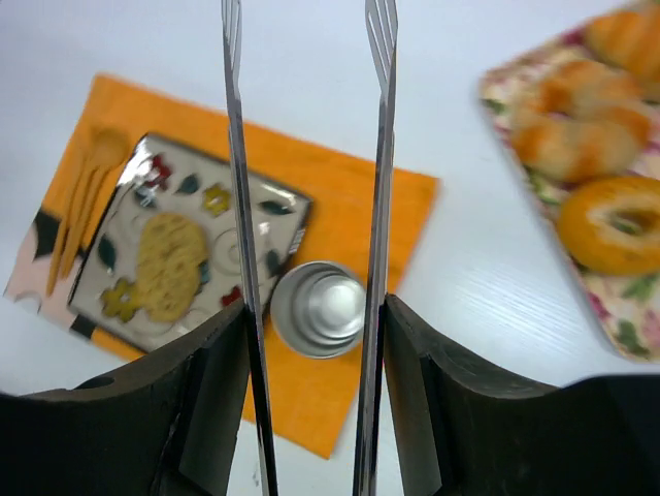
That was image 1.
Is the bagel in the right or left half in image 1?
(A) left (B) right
B

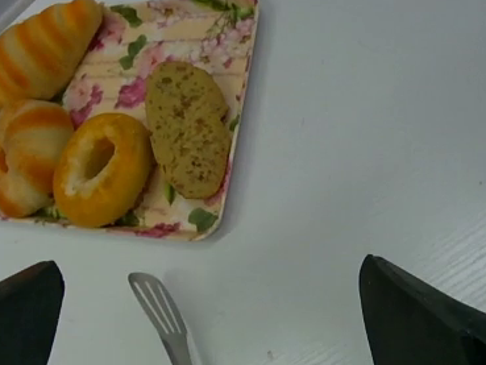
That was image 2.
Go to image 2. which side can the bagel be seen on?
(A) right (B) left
B

